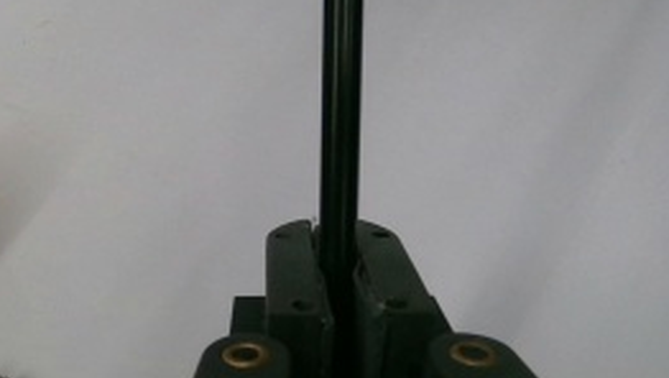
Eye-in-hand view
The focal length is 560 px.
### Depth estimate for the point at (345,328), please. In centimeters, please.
9 cm

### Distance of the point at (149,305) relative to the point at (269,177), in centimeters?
7 cm

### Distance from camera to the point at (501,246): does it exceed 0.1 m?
Yes

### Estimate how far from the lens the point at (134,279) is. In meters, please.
0.20 m

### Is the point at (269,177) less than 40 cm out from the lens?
Yes

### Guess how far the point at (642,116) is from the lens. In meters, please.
0.20 m

